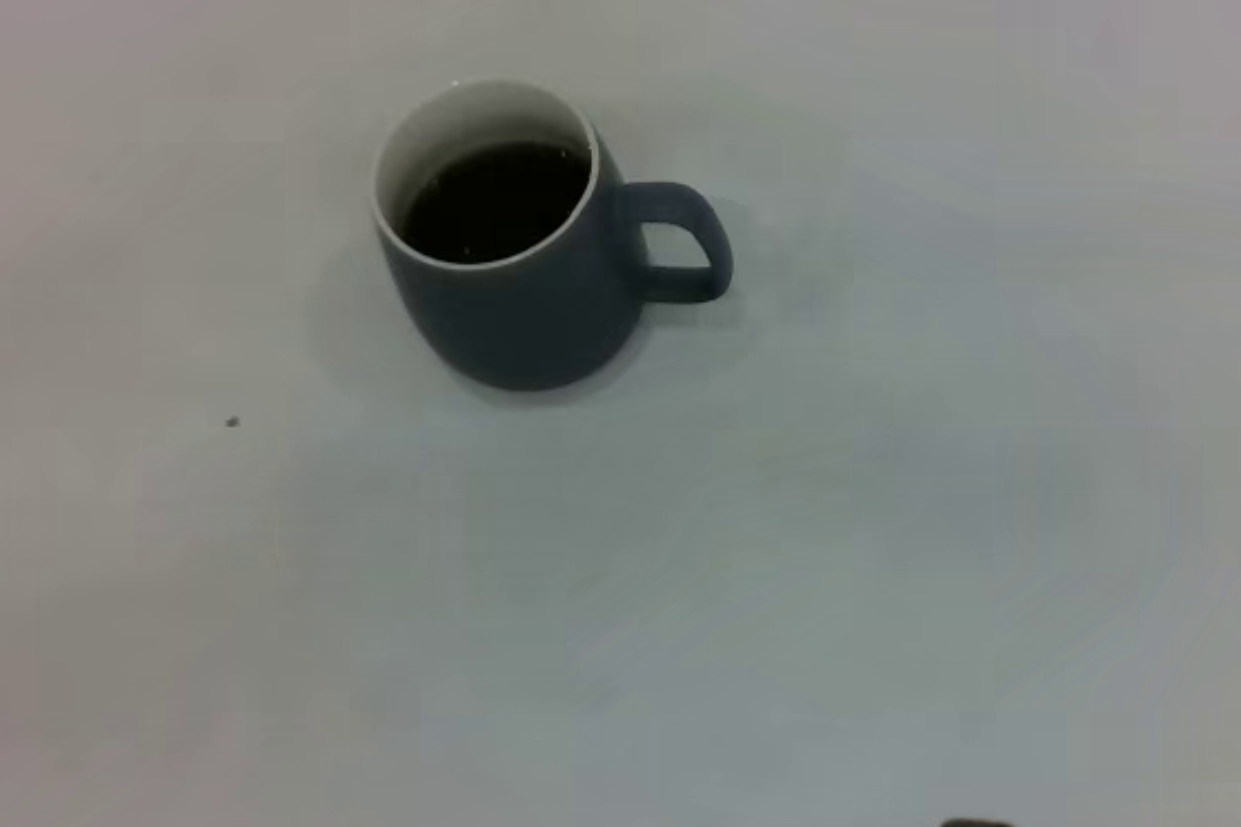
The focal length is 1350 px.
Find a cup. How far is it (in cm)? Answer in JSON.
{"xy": [525, 321], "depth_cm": 48.9}
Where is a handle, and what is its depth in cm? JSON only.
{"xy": [650, 201], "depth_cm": 49.3}
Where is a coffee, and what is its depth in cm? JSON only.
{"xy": [501, 198], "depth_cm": 52.6}
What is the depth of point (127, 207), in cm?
58.5
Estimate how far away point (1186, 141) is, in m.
0.55
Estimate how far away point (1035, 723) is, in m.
0.47
